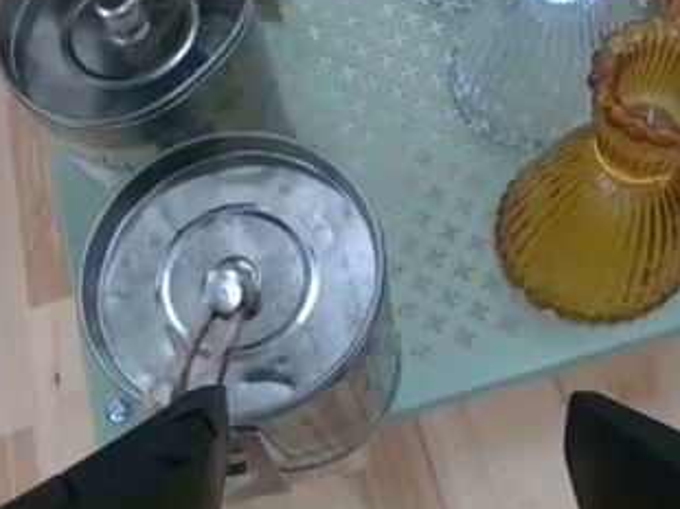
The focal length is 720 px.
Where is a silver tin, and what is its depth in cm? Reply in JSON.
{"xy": [167, 84], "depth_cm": 19.9}
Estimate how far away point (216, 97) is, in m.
0.200
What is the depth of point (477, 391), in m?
0.243
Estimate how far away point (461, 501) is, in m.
0.370
